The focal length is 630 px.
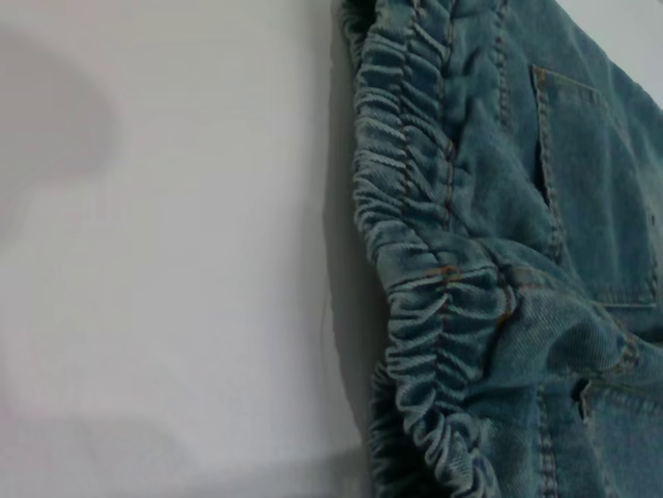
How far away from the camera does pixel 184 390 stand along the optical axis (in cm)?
16.4

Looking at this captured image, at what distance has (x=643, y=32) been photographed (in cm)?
46.8

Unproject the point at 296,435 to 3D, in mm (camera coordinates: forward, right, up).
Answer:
(184, -8, -53)

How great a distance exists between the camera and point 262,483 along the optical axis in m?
0.17

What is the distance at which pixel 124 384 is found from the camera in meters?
0.15

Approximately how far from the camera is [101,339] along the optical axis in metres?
0.15

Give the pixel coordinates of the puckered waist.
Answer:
[414,260]

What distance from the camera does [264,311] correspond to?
0.19m

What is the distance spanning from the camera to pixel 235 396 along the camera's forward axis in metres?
0.17

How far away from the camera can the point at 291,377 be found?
0.616 ft

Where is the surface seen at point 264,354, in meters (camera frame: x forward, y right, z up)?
(0.183, -0.018, -0.030)

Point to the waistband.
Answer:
[416,301]
